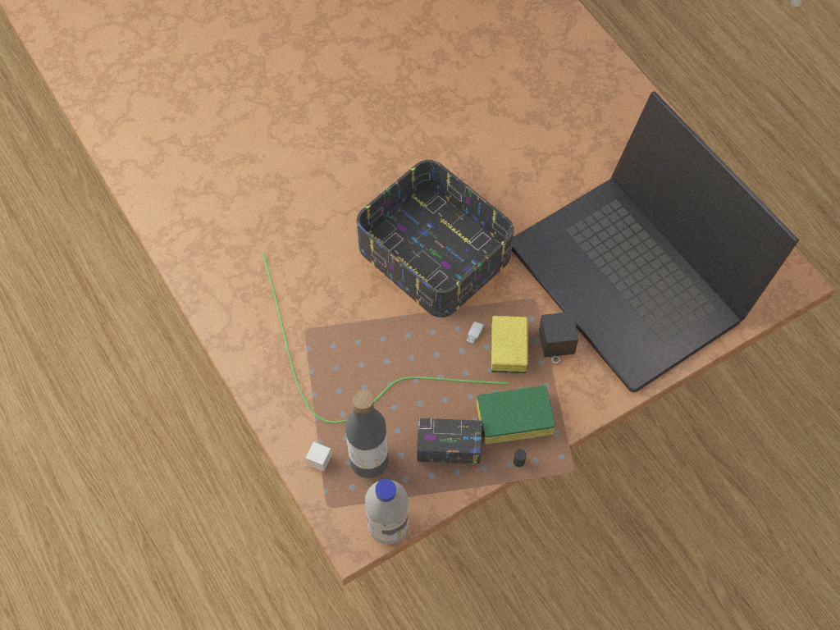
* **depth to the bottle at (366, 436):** 6.0 ft
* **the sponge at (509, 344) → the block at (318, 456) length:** 1.2 ft
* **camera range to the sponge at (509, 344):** 6.6 ft
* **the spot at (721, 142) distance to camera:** 10.1 ft
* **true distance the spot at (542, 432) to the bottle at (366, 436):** 1.0 ft
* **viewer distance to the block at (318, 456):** 6.3 ft
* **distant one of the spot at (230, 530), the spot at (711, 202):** the spot at (230, 530)
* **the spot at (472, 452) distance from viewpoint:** 6.3 ft
